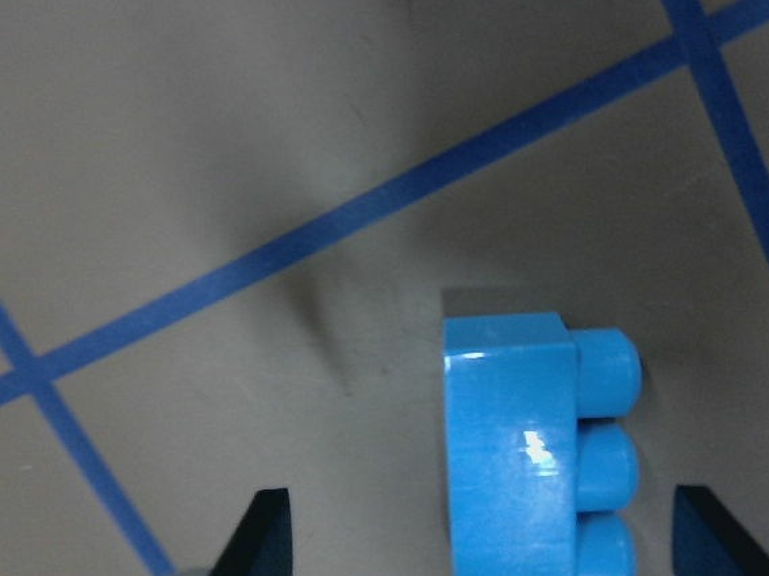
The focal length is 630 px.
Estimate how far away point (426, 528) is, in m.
0.220
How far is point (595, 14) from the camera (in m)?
0.178
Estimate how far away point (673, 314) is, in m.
0.199
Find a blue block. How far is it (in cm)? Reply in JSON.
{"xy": [523, 376], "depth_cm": 17.5}
